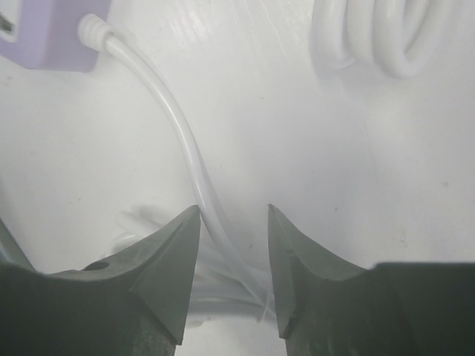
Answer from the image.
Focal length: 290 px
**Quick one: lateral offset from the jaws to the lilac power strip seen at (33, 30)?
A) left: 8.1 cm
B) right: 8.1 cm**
A

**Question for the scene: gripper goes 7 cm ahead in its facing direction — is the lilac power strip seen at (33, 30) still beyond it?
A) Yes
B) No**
B

